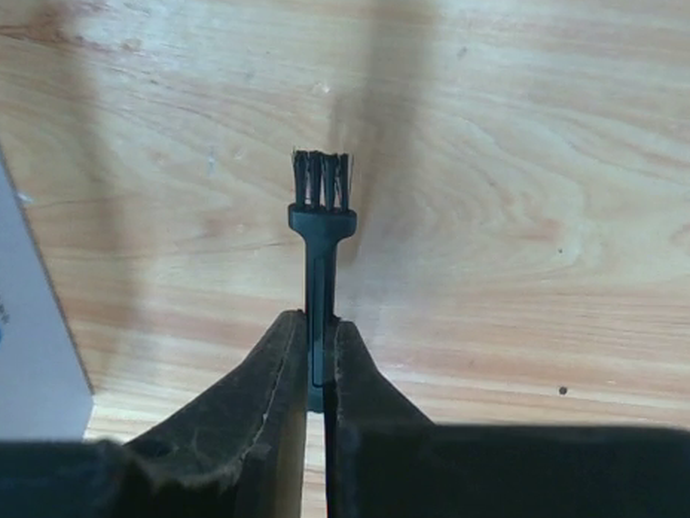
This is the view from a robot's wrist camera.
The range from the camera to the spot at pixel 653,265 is 6 in.
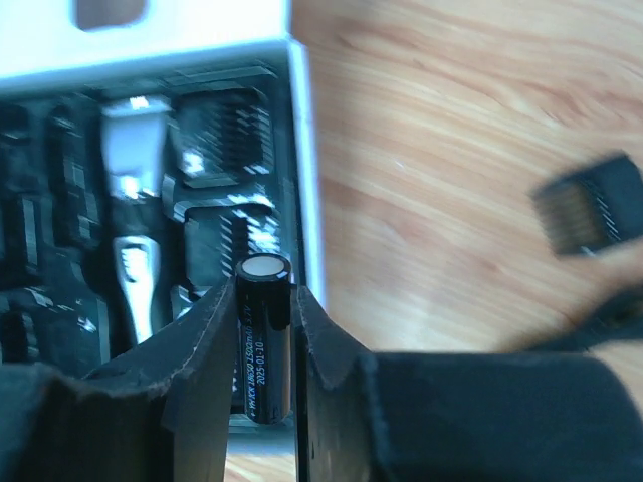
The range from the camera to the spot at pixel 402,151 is 10 in.
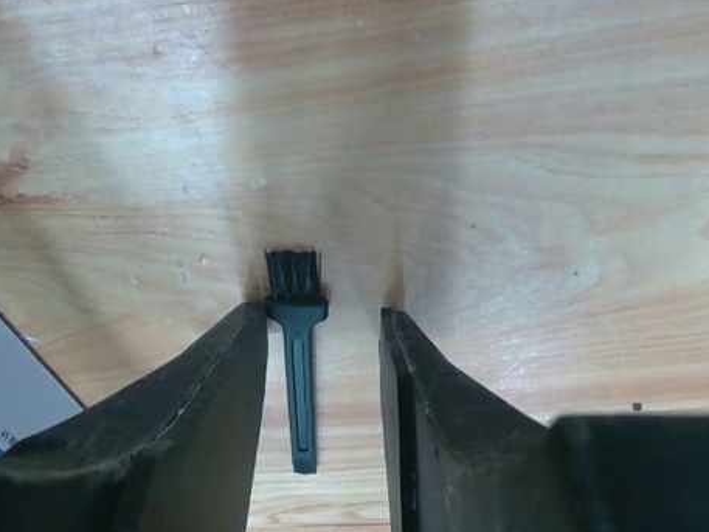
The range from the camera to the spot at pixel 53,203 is 5 in.
